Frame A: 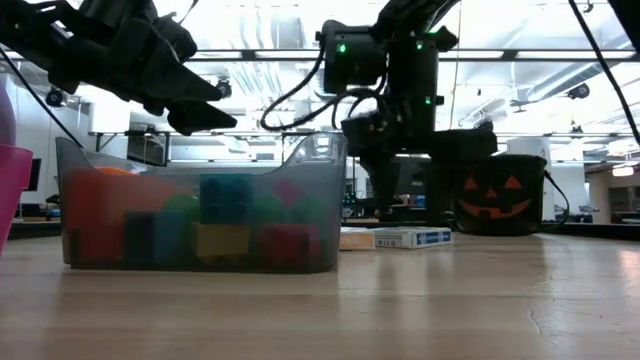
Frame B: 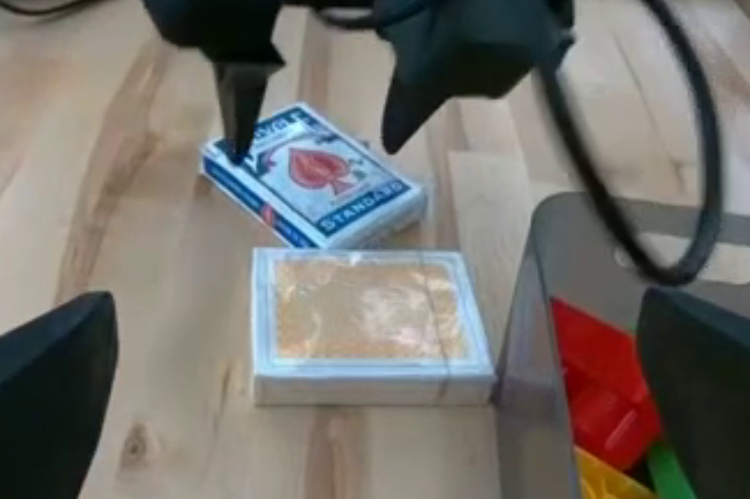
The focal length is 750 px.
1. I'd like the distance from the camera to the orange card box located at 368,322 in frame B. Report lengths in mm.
Approximately 297 mm.
